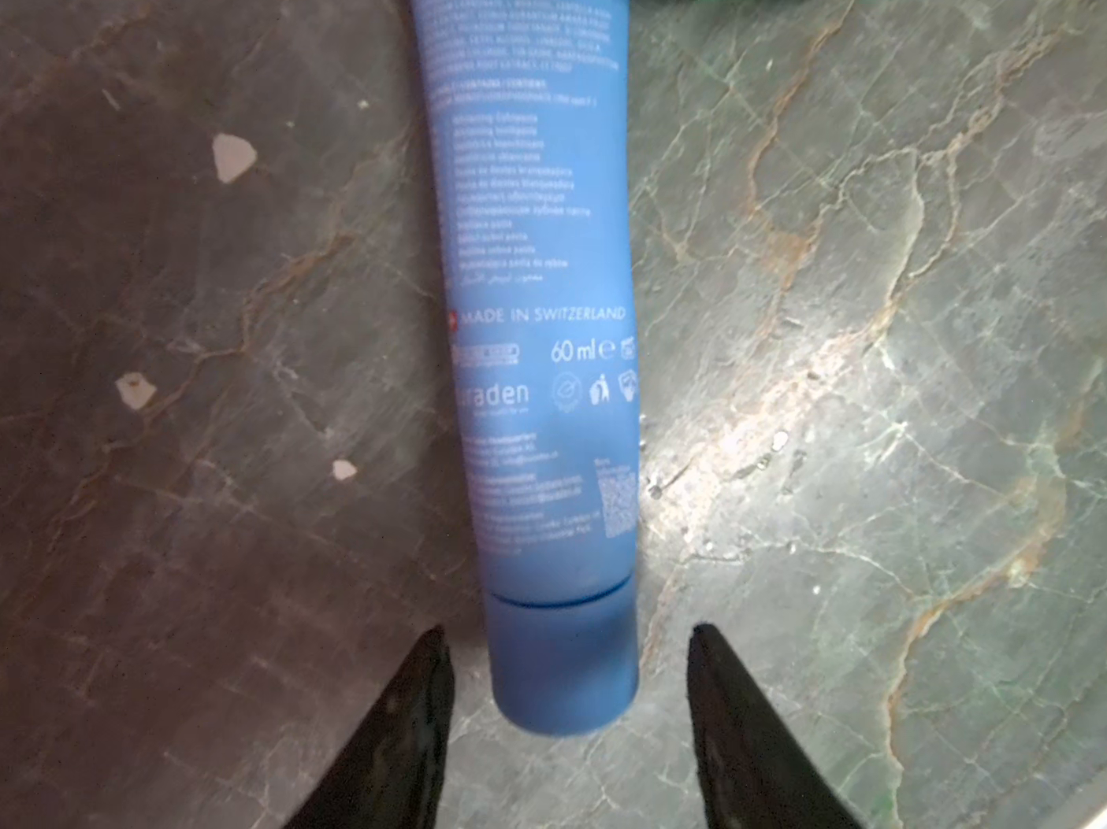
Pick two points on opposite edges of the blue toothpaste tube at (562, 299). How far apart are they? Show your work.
Physical size ≈ 3.4 cm
Opposite edges: (449, 314), (633, 291)
Size in pixels = √((633 − 449)² + (314 − 291)²) = 185 px
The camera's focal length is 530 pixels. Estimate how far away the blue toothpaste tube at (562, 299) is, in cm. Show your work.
Distance = focal length × physical size / size in pixels = 530 × 3.4 / 185 = 9.7 cm
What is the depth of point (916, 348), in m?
0.122
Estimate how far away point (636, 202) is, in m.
0.115
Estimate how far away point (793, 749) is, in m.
0.067
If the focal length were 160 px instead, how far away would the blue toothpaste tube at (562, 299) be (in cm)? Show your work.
Distance = focal length × physical size / size in pixels = 160 × 3.4 / 185 = 2.9 cm
